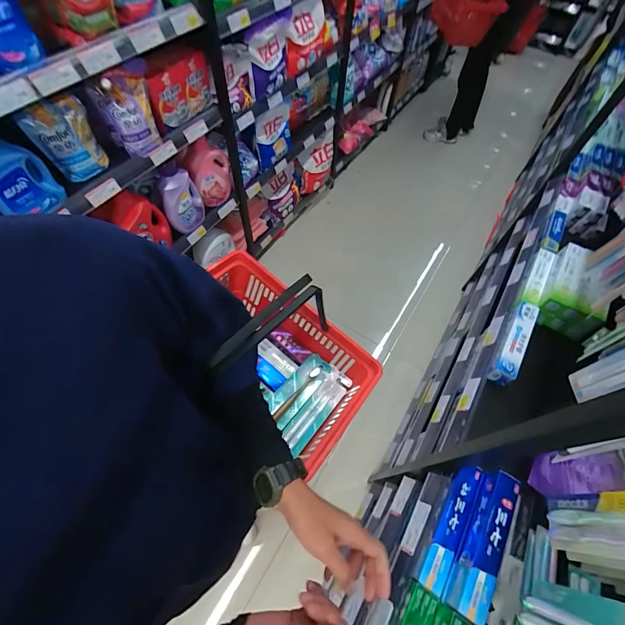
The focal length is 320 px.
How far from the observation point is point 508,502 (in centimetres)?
56.0

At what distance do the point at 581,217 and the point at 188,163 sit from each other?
4.482 feet

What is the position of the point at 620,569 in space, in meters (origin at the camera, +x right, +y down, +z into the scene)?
(0.341, 0.285, 0.356)

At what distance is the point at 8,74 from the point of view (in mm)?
644

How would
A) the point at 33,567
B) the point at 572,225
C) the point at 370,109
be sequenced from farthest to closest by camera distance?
the point at 370,109 → the point at 572,225 → the point at 33,567

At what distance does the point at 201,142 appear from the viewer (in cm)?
122.2

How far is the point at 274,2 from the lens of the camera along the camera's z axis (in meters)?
1.054

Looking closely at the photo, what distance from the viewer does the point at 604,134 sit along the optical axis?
1159mm

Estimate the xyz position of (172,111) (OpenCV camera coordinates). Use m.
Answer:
(-0.433, -0.619, 0.989)

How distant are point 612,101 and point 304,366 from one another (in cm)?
125.3

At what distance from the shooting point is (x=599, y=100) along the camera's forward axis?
1.393 m

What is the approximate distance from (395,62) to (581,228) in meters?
1.771

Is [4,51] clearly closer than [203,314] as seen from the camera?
No

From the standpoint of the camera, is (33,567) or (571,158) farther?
(571,158)

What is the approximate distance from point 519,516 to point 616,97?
4.046 feet

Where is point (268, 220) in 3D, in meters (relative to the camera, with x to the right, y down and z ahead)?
(-0.262, -0.542, 1.886)

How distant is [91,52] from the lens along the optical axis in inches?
29.20

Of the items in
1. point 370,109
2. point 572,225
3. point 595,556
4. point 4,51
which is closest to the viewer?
point 595,556

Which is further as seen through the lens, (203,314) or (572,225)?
(572,225)

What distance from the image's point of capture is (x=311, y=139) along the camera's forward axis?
1.656 metres

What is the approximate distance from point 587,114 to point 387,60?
116.2 centimetres

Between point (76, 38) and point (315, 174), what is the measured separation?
54.03 inches

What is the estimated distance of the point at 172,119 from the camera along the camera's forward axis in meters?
1.004
